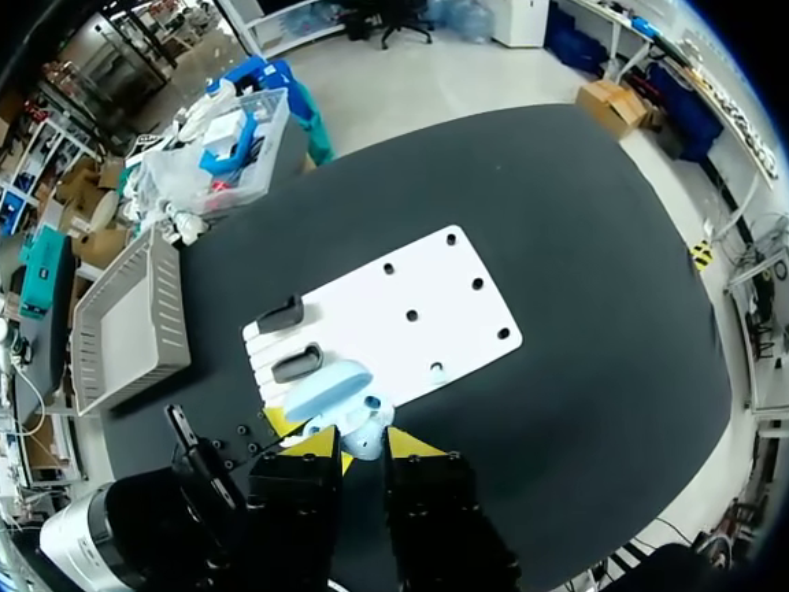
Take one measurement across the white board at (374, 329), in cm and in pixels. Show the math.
Real span: about 15.7 cm
Edge pixels: (348, 274), (408, 400)
Span in pixels = sqrt((408 - 348)^2 + (400 - 274)^2) = 140 px
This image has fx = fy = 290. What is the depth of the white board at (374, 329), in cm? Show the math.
Depth = focal length * real span / span in pixels = 290 * 15.7 / 140 = 32.5 cm
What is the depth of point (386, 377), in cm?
30.0
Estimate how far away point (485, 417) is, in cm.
27.6
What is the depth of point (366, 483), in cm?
28.7
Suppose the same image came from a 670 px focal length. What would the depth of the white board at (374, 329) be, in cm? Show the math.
Depth = focal length * real span / span in pixels = 670 * 15.7 / 140 = 75.1 cm
